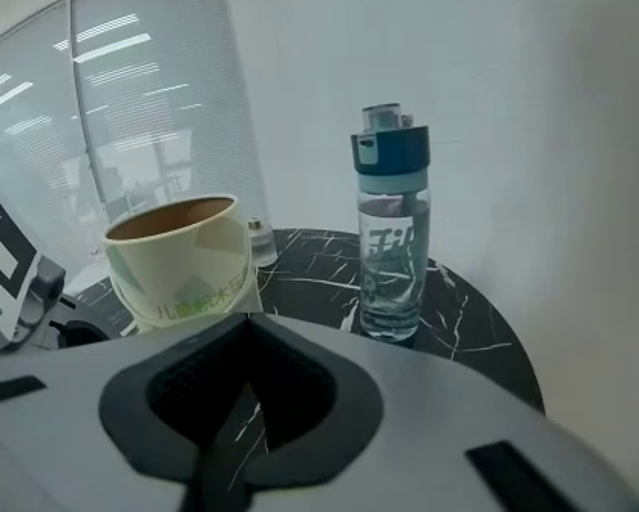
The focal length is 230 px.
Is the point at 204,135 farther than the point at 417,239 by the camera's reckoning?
Yes

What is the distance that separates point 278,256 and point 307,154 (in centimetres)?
72.2

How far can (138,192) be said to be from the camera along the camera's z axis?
1108mm

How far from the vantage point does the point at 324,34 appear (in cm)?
58.7

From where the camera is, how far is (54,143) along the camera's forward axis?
730 millimetres

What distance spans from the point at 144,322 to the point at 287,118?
120.7 centimetres

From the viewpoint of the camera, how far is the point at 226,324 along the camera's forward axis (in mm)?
100

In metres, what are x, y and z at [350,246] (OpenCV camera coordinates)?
(0.068, -0.021, 0.531)

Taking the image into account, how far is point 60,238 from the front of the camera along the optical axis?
1.008 m

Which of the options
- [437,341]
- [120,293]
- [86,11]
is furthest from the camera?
[86,11]

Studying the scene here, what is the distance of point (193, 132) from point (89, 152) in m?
0.724

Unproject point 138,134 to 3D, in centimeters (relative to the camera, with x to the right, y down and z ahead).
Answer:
(-104.4, -69.1, 95.4)

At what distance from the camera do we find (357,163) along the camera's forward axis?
0.661ft

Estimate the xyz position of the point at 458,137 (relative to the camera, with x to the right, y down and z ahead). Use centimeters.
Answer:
(27.7, -20.5, 39.4)

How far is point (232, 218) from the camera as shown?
228 mm

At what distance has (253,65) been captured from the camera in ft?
3.361

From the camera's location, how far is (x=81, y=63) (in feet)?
1.932

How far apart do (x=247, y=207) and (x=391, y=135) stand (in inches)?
53.25

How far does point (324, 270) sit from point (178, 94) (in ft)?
4.331

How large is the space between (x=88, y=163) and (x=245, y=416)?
65.29 inches

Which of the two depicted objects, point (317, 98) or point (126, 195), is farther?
point (126, 195)

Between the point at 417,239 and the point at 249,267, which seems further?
the point at 249,267

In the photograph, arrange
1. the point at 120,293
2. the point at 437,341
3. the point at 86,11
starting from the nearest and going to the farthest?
1. the point at 120,293
2. the point at 437,341
3. the point at 86,11
